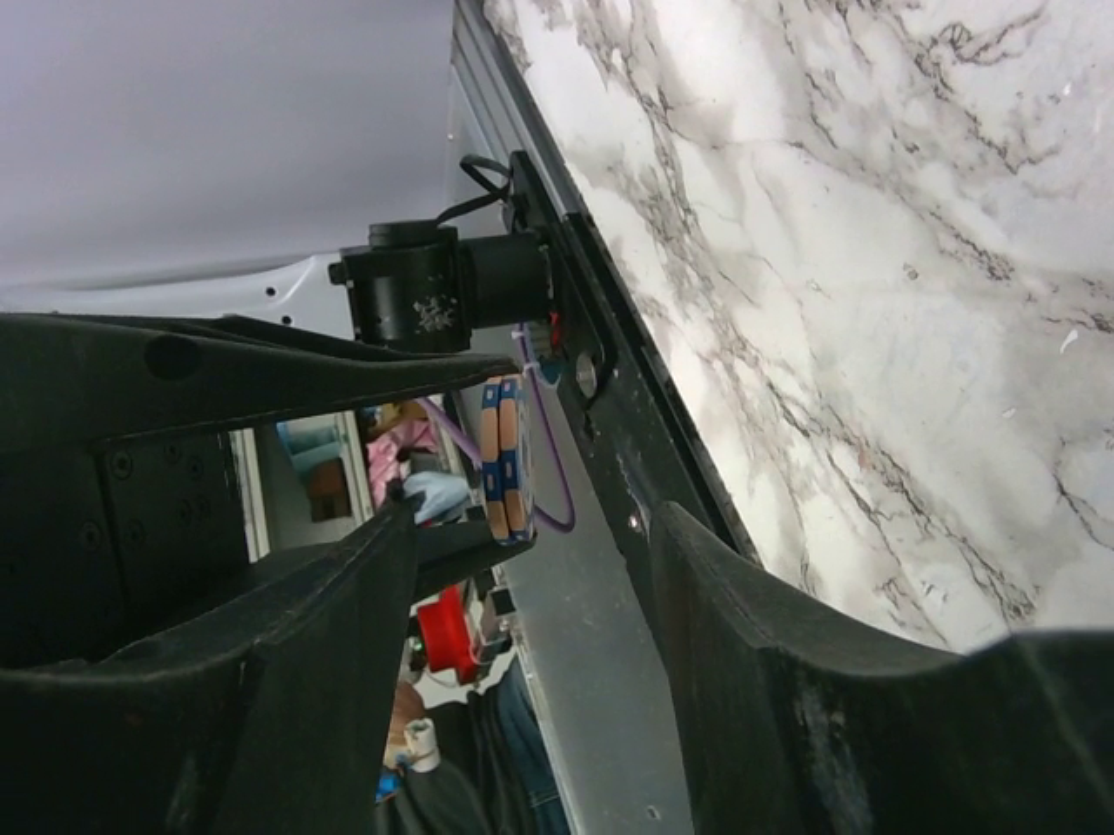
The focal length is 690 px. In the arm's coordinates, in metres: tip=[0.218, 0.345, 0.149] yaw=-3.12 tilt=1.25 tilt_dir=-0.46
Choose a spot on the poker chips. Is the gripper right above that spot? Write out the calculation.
Poker chips: at (502, 461)
Where the gripper would land: (533, 511)
Offset right in the picture: about -0.005 m
Offset up in the picture: about 0.011 m
Picture right, in the arm's axes = (cos(yaw), sin(yaw)) = (cos(-3.12), sin(-3.12)) = (-1.000, -0.022)
Picture up, in the arm's axes = (-sin(yaw), cos(yaw)) = (0.022, -1.000)
Move = offset right * picture right + offset up * picture up = -0.005 * (-1.000, -0.022) + 0.011 * (0.022, -1.000) = (0.005, -0.011) m
New position = tip + move = (0.218, 0.345) + (0.005, -0.011) = (0.223, 0.334) m
Length of the move = sqrt(0.005^2 + (-0.011)^2) = 0.012 m
Lined up (within 0.02 m)? 0.012 < 0.02, so yes
